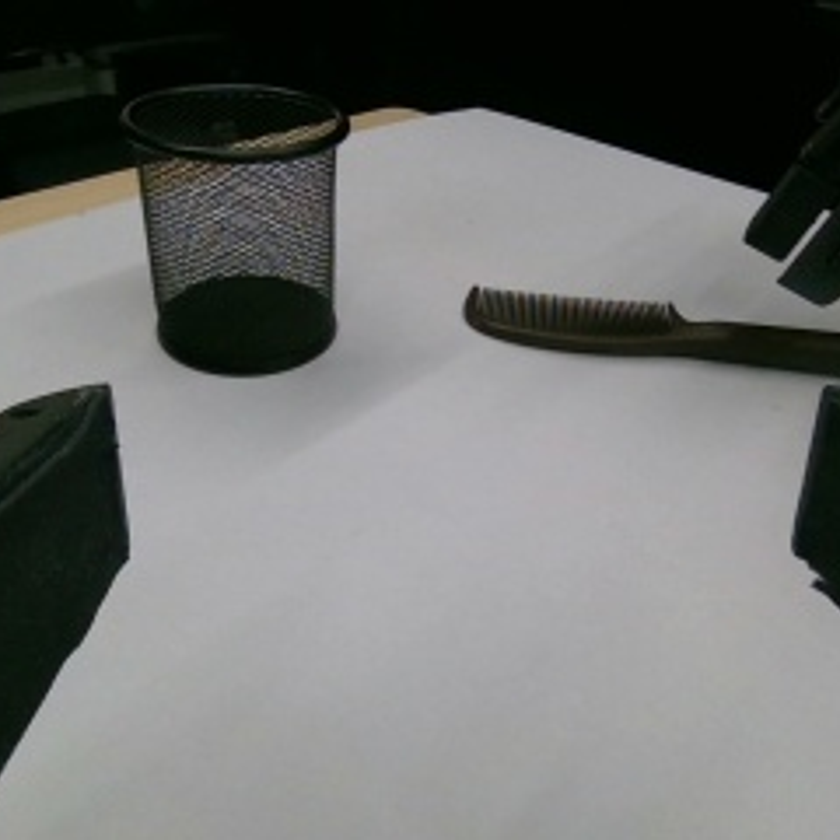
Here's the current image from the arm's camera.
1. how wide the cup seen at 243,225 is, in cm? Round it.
Close to 8 centimetres.
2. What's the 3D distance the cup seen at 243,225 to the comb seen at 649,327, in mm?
It's about 200 millimetres.
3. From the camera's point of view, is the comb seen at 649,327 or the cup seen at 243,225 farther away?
Farther: the comb
